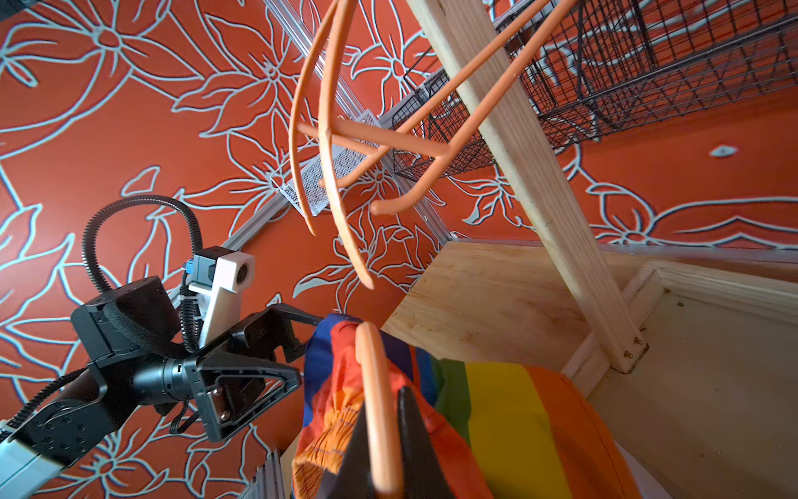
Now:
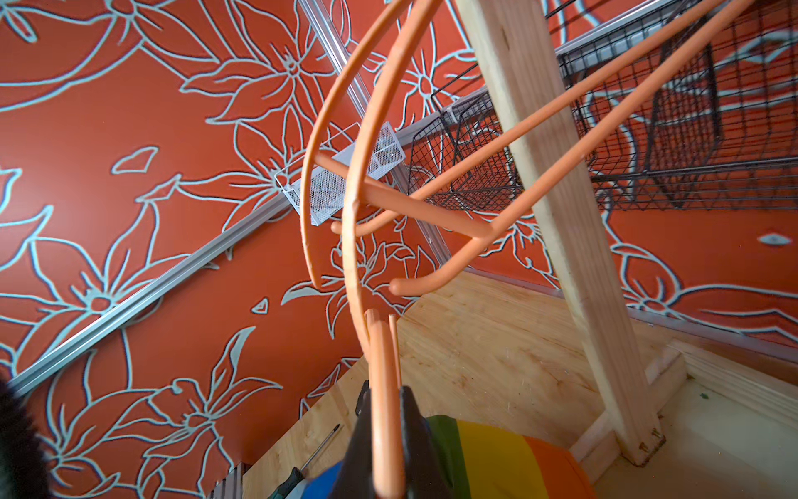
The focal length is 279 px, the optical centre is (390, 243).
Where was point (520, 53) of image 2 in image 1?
[455, 16]
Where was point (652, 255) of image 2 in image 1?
[625, 189]
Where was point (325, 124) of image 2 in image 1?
[301, 102]
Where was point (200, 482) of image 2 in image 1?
[242, 470]
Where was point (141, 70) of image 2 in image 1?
[134, 97]
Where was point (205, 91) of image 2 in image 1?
[195, 108]
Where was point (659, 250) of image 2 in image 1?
[630, 183]
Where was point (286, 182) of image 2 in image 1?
[281, 182]
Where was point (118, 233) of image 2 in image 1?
[135, 250]
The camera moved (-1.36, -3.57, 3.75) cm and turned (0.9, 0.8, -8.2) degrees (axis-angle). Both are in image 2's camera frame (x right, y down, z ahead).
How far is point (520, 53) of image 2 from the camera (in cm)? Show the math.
In image 1: (455, 16)
Lens distortion: small, but non-square pixels can throw off triangulation
Estimated depth ≈ 17.5 cm
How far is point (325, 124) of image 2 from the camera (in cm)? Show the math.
In image 1: (301, 102)
Lens distortion: small, but non-square pixels can throw off triangulation
Estimated depth ≈ 14.9 cm
